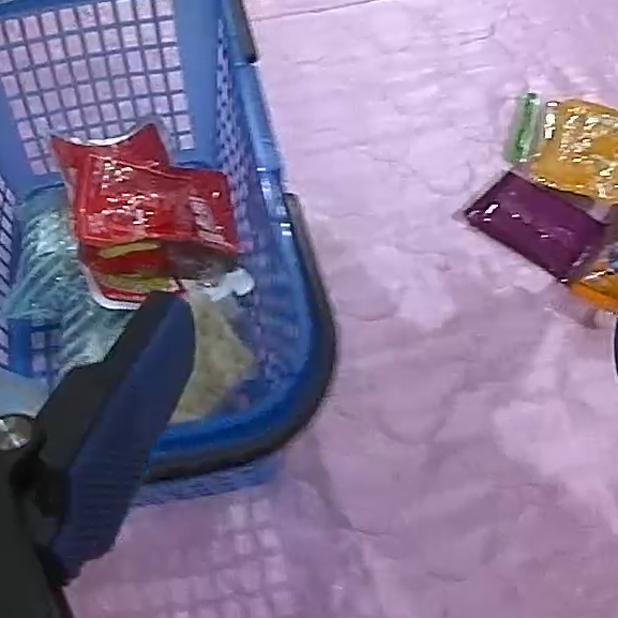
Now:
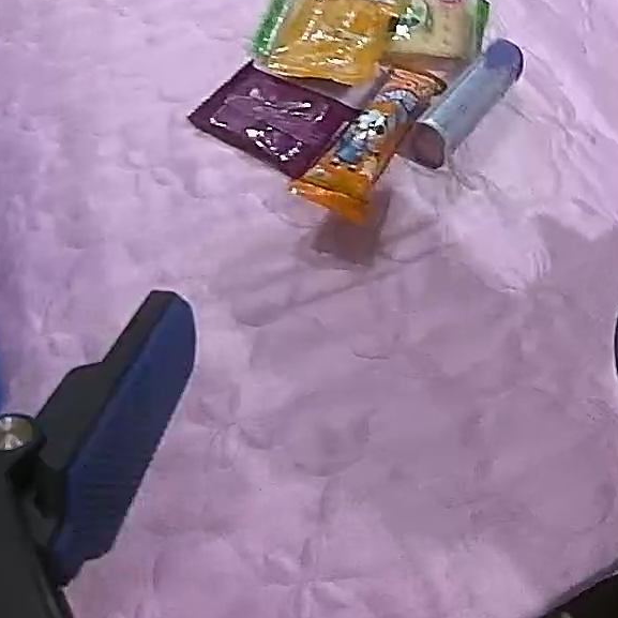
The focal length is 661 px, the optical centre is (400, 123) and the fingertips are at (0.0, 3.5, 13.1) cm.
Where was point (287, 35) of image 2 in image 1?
[543, 149]
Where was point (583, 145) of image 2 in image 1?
out of view
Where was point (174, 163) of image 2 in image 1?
[447, 252]
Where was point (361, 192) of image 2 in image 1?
out of view
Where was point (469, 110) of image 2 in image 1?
out of view
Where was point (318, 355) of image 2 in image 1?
[585, 435]
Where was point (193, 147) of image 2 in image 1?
[465, 240]
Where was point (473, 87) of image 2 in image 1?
out of view
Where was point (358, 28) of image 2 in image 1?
[605, 152]
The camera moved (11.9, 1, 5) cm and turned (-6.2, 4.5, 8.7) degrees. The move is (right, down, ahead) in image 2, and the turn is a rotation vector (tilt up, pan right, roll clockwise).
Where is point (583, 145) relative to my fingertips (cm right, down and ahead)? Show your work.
Match in image 1: out of view, so can't triangulate
Estimated depth ≈ 33.2 cm
Right of the camera ≈ 9.4 cm
Down from the camera ≈ 1.1 cm
Offset = (right, down, depth) − fingertips = (9.4, 1.1, 33.2) − (0.0, 3.5, 13.1) = (9.4, -2.4, 20.1) cm
Is that point where the fingertips would close? no
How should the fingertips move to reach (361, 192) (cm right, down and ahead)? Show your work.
Match in image 1: out of view, so can't triangulate
Estimated depth ≈ 28.0 cm
Right of the camera = (x − centre x) × depth / focal length = (361 − 400) × 28.0 / 661 = -1.7 cm
Down from the camera = (y − centre y) × depth / focal length = (192 − 123) × 28.0 / 661 = 2.9 cm
Offset = (right, down, depth) − fingertips = (-1.7, 2.9, 28.0) − (0.0, 3.5, 13.1) = (-1.7, -0.6, 14.9) cm
Is that point where the fingertips would close? no
